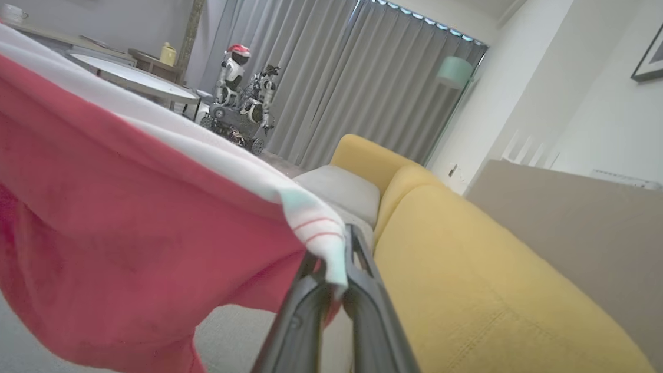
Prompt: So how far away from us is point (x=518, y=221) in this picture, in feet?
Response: 3.1 ft

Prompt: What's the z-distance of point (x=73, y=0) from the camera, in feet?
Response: 6.9 ft

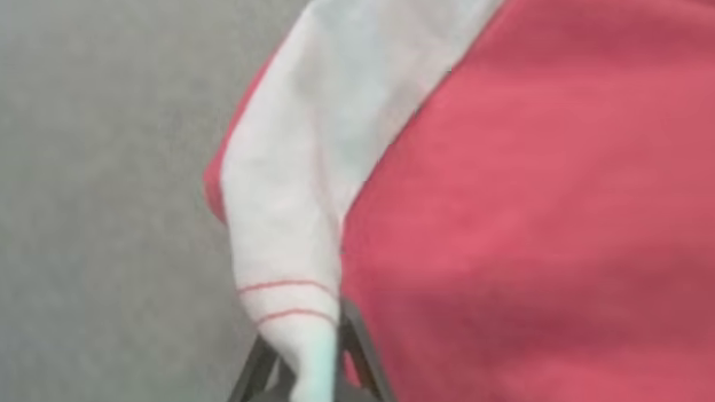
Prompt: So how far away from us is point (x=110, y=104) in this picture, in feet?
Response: 0.7 ft

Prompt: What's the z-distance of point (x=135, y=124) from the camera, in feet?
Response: 0.7 ft

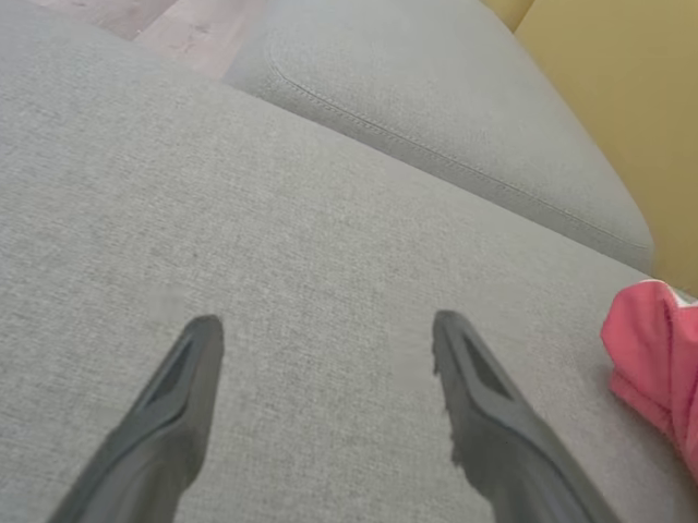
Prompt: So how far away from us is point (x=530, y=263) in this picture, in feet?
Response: 1.2 ft

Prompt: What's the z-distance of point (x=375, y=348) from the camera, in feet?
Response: 0.7 ft

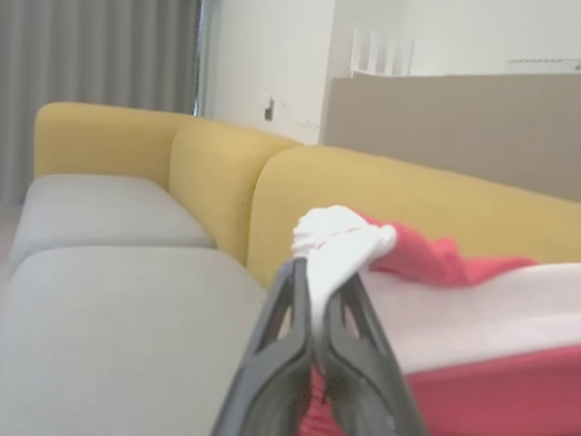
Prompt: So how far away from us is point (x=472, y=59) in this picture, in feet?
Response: 4.9 ft

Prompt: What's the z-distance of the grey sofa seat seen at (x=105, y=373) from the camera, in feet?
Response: 2.4 ft

